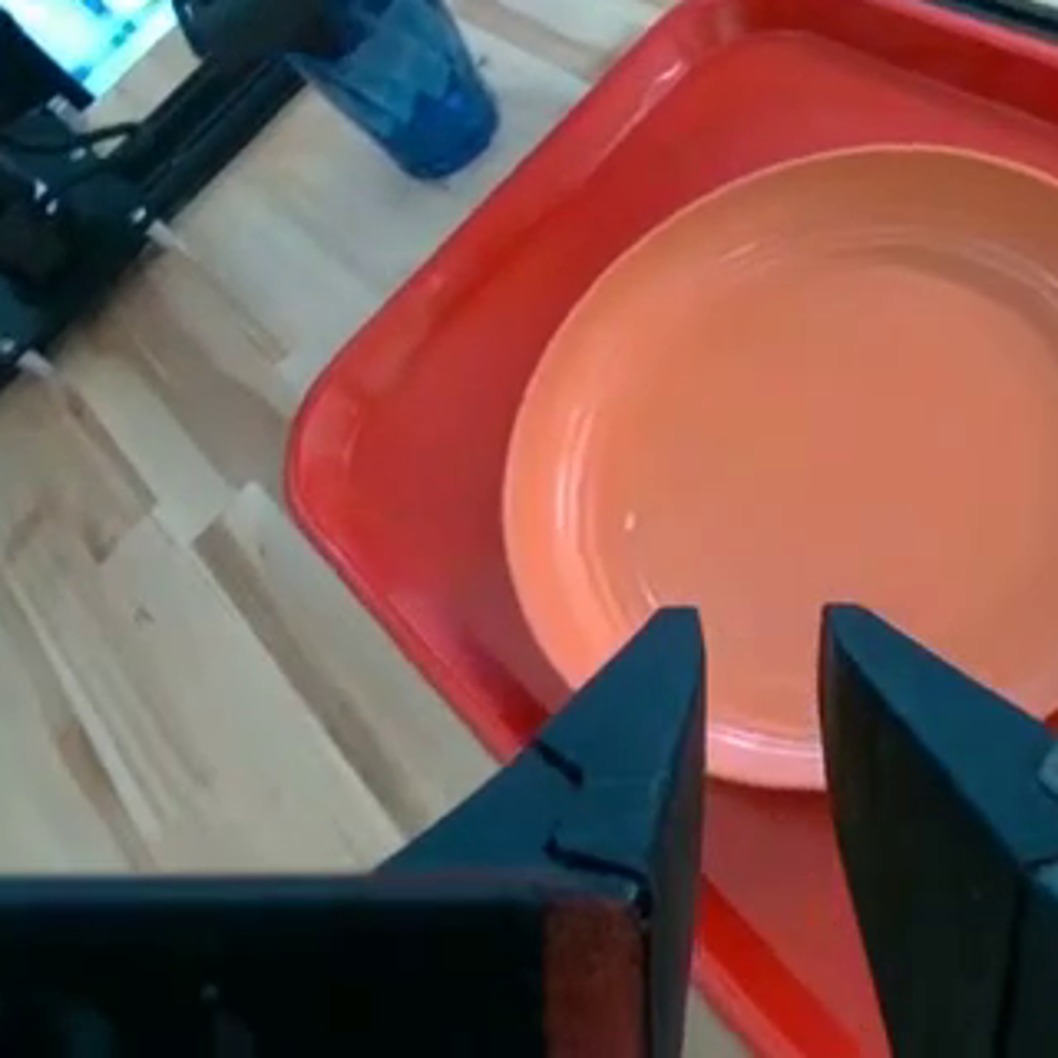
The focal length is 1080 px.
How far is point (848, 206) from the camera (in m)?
0.436
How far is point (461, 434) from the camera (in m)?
0.488
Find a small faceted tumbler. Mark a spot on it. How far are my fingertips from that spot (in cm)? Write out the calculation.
Where the fingertips would meet: at (771, 650), depth ≈ 10.9 cm
Small faceted tumbler: at (401, 81), depth ≈ 53.0 cm
Forward = object depth - fingertip depth = 53.0 - 10.9 = 42.1 cm
Right of the fingertips ≈ -14.2 cm
Down from the fingertips ≈ -21.0 cm
Straight-line distance = √(forward² + right² + down²) = √(42.1² + (-14.2)² + (-21.0)²) = 49.1 cm
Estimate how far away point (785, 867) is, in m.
0.349
